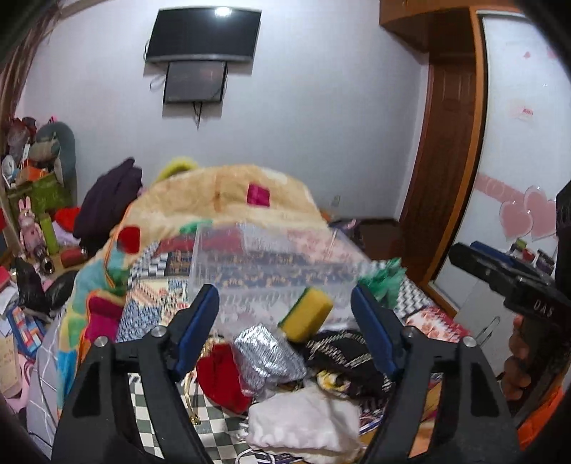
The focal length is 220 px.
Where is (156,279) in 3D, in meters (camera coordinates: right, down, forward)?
(-0.204, 0.077, 0.296)

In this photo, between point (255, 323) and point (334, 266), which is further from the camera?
point (334, 266)

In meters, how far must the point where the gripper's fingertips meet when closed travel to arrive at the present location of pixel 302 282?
0.241

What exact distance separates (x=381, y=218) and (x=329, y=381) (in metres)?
2.314

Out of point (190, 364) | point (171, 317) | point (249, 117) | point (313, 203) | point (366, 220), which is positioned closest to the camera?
point (190, 364)

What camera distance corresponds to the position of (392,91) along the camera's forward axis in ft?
5.133

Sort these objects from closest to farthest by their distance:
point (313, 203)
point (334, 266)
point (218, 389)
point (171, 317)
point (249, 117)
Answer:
point (218, 389), point (171, 317), point (334, 266), point (313, 203), point (249, 117)

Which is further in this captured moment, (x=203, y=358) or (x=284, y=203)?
(x=284, y=203)

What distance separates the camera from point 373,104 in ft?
5.198

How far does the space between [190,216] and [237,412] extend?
605mm

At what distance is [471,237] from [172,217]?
1463 millimetres

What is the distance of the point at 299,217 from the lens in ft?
2.548

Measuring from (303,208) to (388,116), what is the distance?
156.0 cm

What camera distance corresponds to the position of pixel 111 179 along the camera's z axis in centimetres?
65.5

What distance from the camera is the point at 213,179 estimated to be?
0.728 m

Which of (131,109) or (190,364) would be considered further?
(131,109)

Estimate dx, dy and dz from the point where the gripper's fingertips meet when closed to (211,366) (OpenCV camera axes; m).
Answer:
(-0.072, 0.096, 0.044)

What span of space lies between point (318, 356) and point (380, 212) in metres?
2.238

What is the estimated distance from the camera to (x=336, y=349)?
18.5cm

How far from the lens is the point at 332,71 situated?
1.355 m

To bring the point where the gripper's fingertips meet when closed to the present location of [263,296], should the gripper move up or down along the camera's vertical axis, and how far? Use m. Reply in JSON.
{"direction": "down", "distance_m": 0.036}

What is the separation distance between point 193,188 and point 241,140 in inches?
34.52

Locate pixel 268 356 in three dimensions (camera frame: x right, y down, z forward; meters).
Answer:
(-0.017, 0.122, 0.187)

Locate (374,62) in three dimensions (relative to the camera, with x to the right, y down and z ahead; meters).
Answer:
(0.769, -1.470, 1.388)

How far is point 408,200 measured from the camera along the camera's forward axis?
6.849 ft

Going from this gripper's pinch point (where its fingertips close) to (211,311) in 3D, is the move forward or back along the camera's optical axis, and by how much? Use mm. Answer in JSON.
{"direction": "back", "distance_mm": 36}

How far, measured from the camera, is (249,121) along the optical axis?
1378 mm
